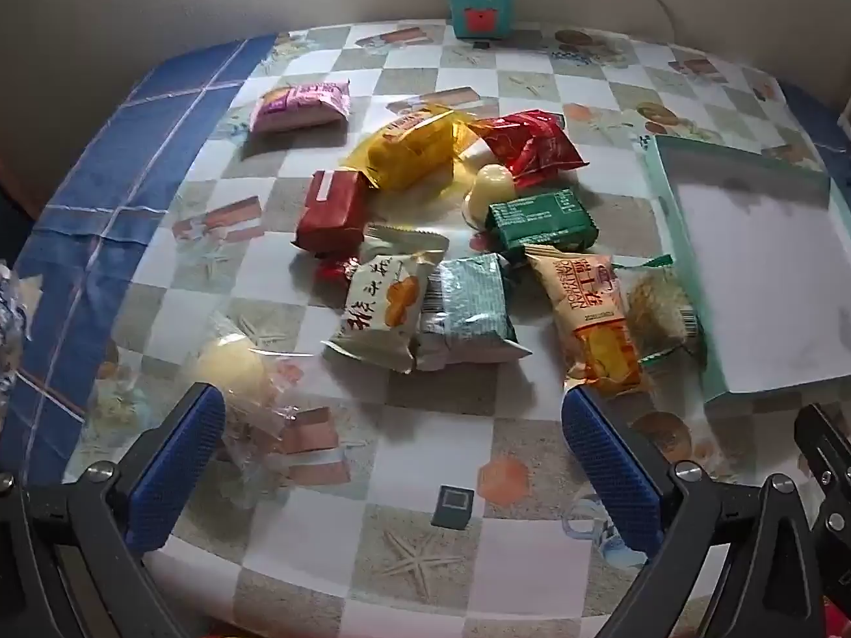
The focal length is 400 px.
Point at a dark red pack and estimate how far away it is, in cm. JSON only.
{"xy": [331, 211], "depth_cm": 27.9}
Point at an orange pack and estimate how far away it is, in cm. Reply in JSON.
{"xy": [588, 320], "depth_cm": 20.3}
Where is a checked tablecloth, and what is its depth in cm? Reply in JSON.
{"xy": [445, 411], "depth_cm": 22.3}
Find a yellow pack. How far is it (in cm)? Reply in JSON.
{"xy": [409, 148], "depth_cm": 28.9}
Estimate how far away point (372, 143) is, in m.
0.299
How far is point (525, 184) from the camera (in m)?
0.276
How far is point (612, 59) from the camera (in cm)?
39.6
